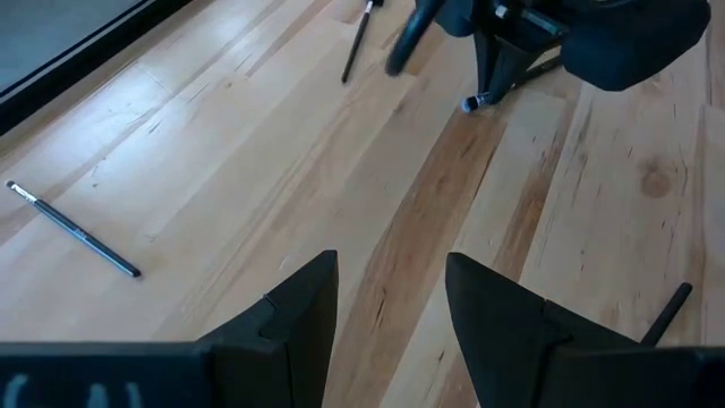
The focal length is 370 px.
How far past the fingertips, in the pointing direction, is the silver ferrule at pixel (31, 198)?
roughly 15.0 centimeters
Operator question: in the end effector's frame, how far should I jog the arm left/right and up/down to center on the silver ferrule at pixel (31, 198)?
left 25.1 centimeters, then down 2.8 centimeters
